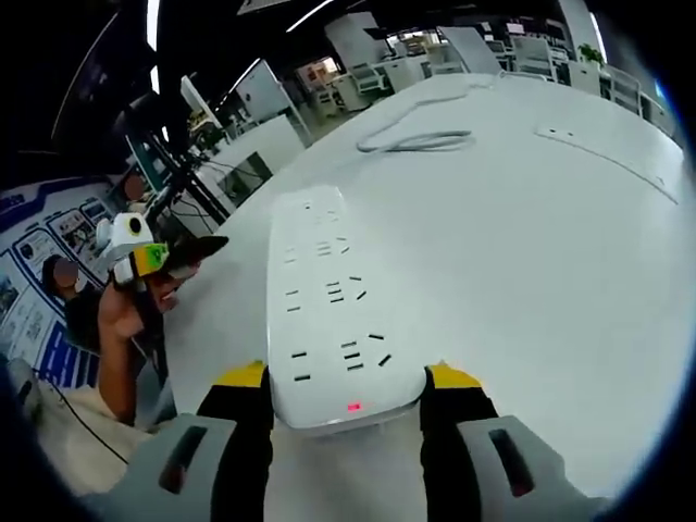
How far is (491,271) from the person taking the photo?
13.9 cm

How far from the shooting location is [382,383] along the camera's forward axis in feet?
0.278

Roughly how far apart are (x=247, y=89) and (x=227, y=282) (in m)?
2.699

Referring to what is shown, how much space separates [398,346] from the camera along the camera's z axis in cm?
9.7

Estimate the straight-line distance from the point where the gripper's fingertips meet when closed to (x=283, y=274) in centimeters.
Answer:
7.1

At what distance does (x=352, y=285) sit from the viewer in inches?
4.88

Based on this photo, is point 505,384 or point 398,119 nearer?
point 505,384

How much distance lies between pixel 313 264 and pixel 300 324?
4.2cm

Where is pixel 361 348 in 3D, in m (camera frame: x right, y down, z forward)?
(0.006, 0.037, 0.097)

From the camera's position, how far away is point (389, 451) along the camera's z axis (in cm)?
9.5

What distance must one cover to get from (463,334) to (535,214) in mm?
128

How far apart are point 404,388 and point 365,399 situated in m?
0.016

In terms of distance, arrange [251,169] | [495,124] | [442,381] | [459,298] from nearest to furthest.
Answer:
[442,381], [459,298], [495,124], [251,169]

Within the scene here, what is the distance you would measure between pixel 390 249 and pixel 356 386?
12.8 cm

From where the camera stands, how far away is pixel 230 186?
1.588 meters

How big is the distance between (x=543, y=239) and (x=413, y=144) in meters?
0.236

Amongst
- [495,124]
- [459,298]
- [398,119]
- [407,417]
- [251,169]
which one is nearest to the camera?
[407,417]

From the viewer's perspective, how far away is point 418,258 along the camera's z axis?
0.569 ft

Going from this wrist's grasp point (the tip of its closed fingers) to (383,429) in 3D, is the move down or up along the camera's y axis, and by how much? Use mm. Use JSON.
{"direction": "down", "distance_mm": 39}

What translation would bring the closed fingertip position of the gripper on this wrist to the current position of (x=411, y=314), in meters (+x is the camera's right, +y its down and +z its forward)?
(0.032, -0.022, 0.019)

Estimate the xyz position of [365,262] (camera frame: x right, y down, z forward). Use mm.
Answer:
(11, -1, 135)

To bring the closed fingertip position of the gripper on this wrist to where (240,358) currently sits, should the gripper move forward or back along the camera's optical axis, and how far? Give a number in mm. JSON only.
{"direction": "forward", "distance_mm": 53}

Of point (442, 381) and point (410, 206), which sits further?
point (410, 206)

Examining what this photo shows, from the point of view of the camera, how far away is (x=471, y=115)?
30.5 cm

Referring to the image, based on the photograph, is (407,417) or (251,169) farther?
(251,169)

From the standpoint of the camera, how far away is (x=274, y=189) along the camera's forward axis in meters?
0.397

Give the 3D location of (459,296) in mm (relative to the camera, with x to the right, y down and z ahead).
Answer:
(75, 21, 140)
